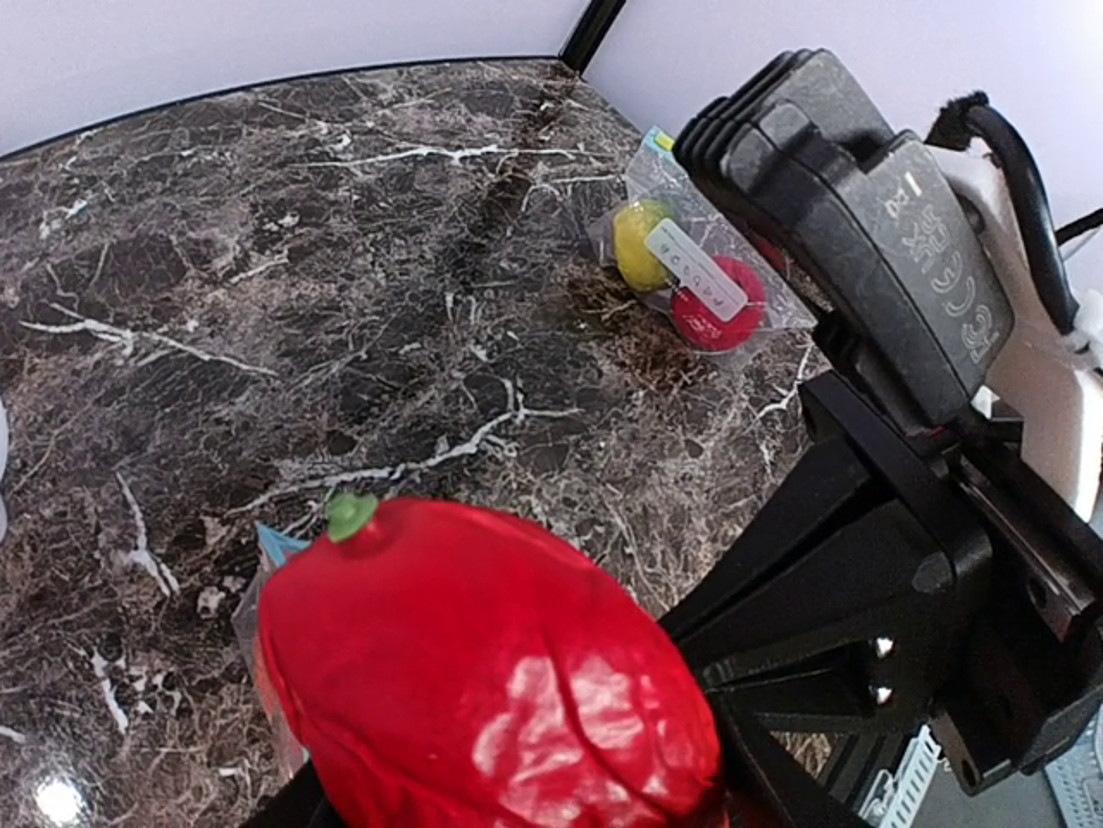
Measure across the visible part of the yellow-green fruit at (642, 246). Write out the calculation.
Real size ≈ 7.0 cm
Edges: (642, 200), (642, 290)
Size in the image = 290 - 200 = 90 px
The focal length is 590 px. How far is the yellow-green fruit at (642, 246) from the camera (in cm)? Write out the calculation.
Distance = focal length * real size / size in the image = 590 * 7.0 / 90 = 45.9 cm
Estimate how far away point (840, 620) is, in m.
0.092
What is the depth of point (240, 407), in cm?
29.7
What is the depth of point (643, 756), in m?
0.066
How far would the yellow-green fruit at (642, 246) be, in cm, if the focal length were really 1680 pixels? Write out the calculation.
Distance = focal length * real size / size in the image = 1680 * 7.0 / 90 = 130.7 cm
